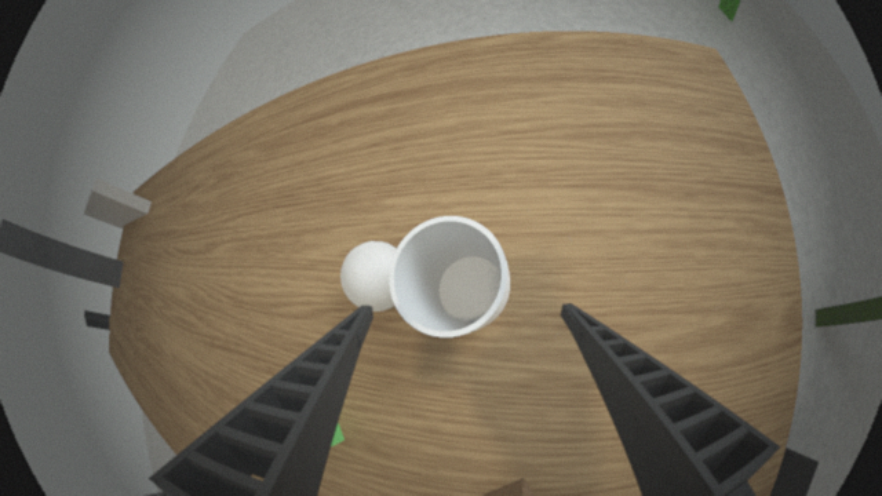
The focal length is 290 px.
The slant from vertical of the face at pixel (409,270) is 2 degrees.
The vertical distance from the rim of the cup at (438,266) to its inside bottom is 7.4 centimetres.
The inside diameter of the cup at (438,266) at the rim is 6.2 centimetres.
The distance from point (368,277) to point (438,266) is 5.5 centimetres.
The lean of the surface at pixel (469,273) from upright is 90 degrees.
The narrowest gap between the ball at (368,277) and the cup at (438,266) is 1.4 centimetres.
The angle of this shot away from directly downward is 22 degrees.
